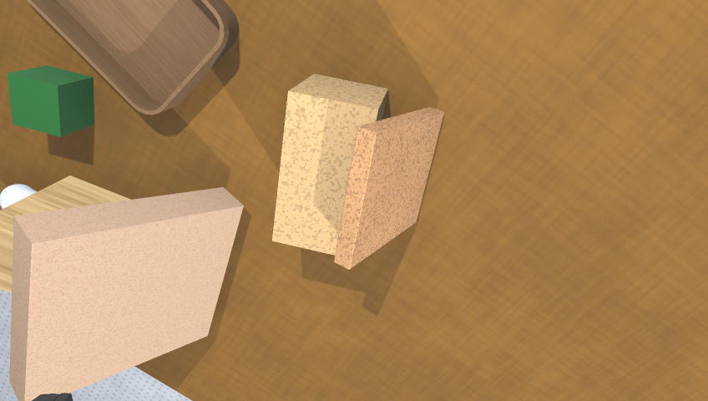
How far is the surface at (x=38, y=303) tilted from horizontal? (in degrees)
57
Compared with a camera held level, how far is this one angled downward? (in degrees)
65
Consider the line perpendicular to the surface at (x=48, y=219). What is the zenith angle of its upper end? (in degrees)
90
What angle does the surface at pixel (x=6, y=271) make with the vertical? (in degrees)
90
